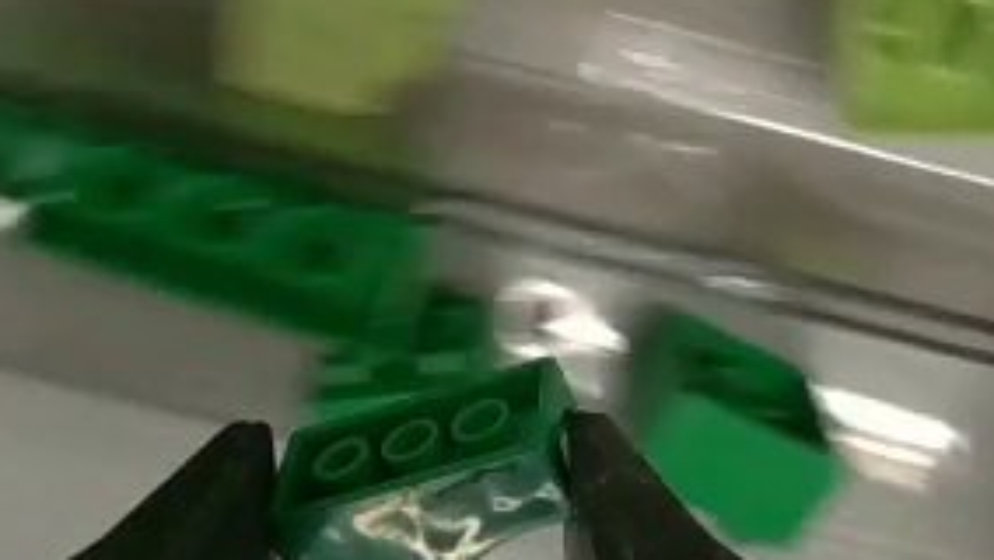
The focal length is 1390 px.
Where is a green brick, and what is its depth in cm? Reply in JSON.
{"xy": [726, 418], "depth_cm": 21.9}
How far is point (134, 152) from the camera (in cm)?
21.5
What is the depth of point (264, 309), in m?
0.219
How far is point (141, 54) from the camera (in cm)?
23.3
